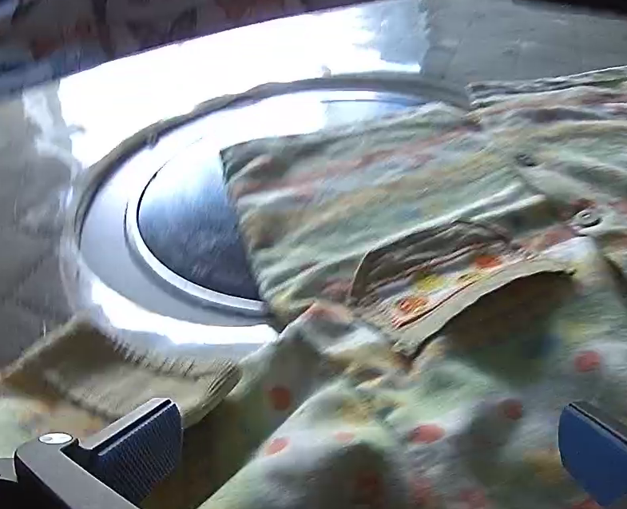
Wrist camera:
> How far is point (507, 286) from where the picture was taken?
From the viewpoint of this photo, point (507, 286) is 21.9 cm away.
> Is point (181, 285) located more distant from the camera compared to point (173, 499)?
Yes
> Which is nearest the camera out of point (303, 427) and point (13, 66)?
Between point (303, 427) and point (13, 66), the lens is nearest to point (303, 427).
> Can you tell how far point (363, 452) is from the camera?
In camera coordinates, point (363, 452) has a depth of 16.9 cm.
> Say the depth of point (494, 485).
Measured from the camera, point (494, 485) is 16.1 cm away.
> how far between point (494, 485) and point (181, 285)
Going straight from point (494, 485) to point (181, 285) covers 17.4 cm.
